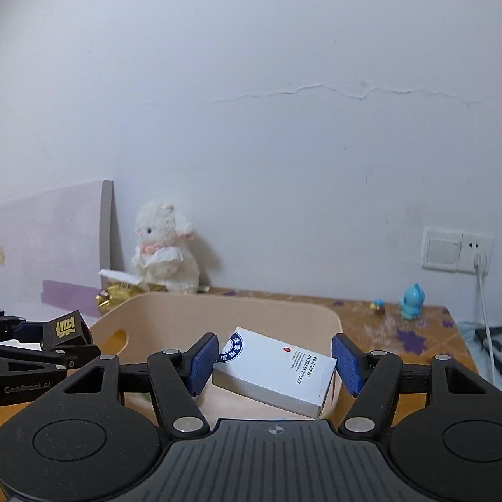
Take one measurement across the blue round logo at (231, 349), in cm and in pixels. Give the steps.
Actual span: about 1.5 cm
Edges: (224, 362), (240, 336)
Span in the image = sqrt((240 - 224)^2 + (362 - 336)^2) = 31 px
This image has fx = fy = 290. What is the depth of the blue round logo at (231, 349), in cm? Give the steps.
Depth = focal length * actual span / span in the image = 290 * 1.5 / 31 = 14.0 cm
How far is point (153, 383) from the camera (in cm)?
7.4
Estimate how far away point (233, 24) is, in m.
0.478
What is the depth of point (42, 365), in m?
0.128
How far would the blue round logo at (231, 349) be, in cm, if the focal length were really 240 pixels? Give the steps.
Depth = focal length * actual span / span in the image = 240 * 1.5 / 31 = 11.6 cm
